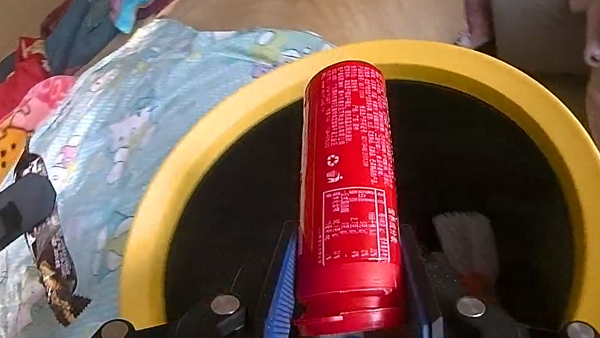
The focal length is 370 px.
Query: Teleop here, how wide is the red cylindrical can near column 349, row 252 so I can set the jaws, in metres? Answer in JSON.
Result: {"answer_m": 0.029}
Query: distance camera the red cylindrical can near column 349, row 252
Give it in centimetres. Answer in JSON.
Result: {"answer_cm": 9.6}
